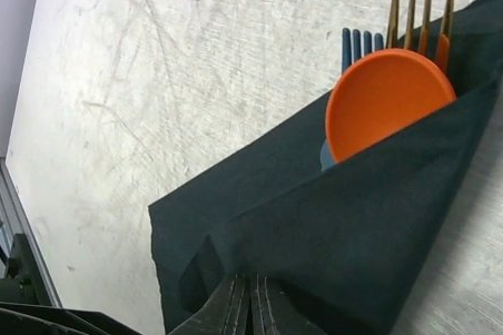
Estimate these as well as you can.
Q1. If the gripper were to line up with the paper napkin near (343, 236), would it shift left or right?
A1. Right.

Q2. How far apart are the fingertips and the orange spoon bowl near (387, 97)? Roughly is fine.
A2. 73 millimeters.

